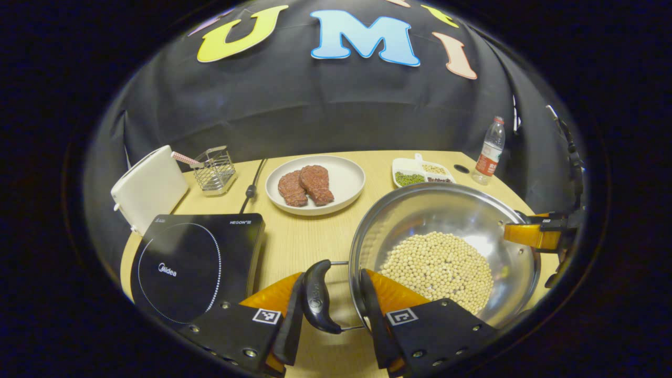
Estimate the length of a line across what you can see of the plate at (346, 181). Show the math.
Physical span ≈ 22.3 cm
Edges: (265, 185), (364, 185)
Apparent span = 364 − 265 = 99 px
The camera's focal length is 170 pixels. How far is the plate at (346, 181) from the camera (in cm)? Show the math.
Depth = focal length × physical span ÷ apparent span = 170 × 22.3 ÷ 99 = 38.3 cm
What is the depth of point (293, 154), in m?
0.57
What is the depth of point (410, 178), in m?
0.37
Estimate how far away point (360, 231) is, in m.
0.17
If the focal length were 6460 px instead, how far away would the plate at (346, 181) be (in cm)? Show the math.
Depth = focal length × physical span ÷ apparent span = 6460 × 22.3 ÷ 99 = 1455.1 cm
